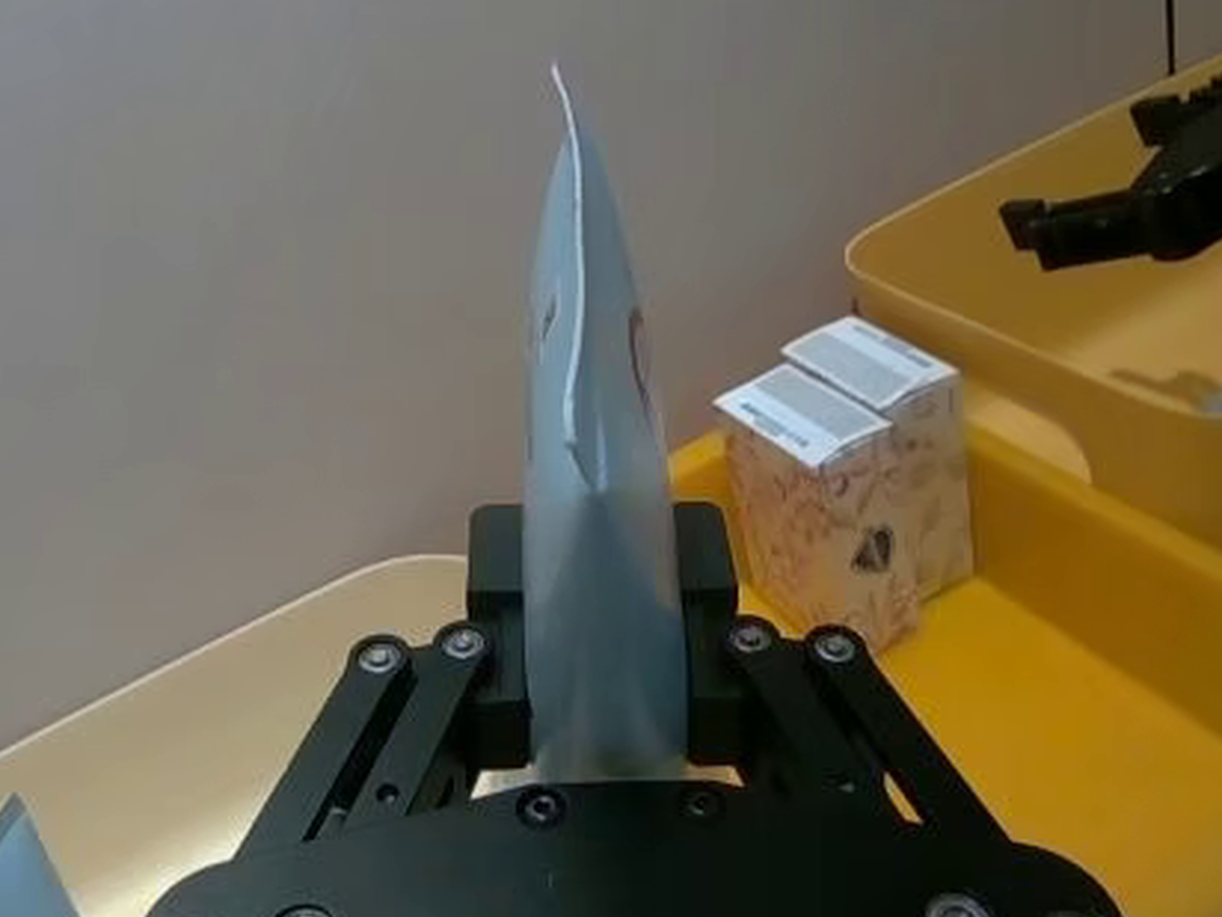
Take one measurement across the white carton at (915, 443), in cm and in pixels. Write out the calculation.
True size: about 9.9 cm
Edge pixels: (844, 318), (971, 539)
Apparent size = sqrt((971 - 844)^2 + (539 - 318)^2) = 255 px
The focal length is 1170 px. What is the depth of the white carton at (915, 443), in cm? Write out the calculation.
Depth = focal length * true size / apparent size = 1170 * 9.9 / 255 = 45.4 cm
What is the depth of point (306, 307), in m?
0.408
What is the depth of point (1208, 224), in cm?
36.8
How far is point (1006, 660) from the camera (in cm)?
42.8
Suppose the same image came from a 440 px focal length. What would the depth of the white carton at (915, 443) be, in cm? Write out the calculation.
Depth = focal length * true size / apparent size = 440 * 9.9 / 255 = 17.1 cm
